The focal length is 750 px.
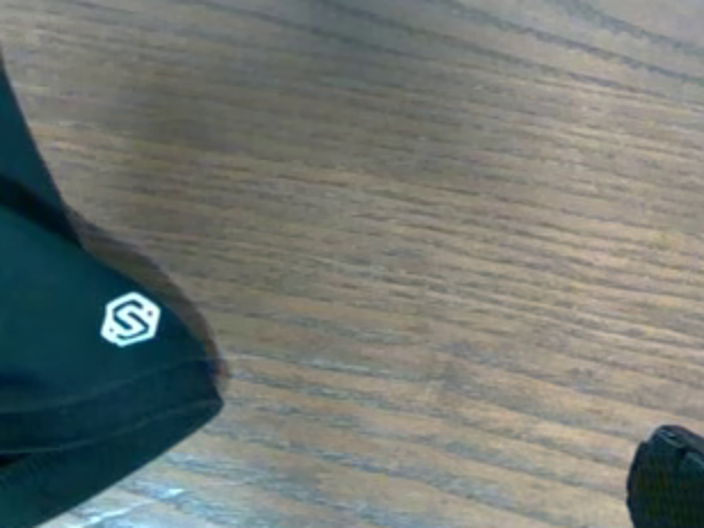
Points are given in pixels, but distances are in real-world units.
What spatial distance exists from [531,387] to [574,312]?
0.106 ft

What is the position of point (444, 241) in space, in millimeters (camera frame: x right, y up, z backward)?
(33, 9, -276)

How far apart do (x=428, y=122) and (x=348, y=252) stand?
0.060 meters

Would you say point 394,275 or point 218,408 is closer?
point 218,408

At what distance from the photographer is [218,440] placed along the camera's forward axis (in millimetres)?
251

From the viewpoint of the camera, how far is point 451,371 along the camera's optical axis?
0.268 metres

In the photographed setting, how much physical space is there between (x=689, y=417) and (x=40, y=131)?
25.5cm

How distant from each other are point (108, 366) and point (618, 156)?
20.3cm

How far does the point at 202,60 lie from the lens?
0.887 feet

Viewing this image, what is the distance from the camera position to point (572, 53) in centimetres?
29.7

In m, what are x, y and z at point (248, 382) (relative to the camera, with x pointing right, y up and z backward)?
(-0.036, -0.040, -0.255)

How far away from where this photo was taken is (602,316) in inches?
11.08

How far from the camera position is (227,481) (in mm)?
249

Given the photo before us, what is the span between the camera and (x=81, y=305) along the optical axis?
23.3cm

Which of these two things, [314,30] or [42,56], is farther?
[314,30]

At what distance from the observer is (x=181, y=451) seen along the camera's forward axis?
0.813 ft

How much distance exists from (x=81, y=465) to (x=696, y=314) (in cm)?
22.4

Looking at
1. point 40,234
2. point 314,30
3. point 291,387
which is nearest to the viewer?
point 40,234

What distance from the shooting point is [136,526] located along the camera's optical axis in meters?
0.242

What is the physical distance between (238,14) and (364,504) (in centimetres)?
18.2

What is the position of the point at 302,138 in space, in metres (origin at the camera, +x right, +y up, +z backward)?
(-0.019, 0.047, -0.272)

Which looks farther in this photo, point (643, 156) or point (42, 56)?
point (643, 156)

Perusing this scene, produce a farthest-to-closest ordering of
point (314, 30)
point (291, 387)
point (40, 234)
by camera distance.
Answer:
point (314, 30) > point (291, 387) > point (40, 234)
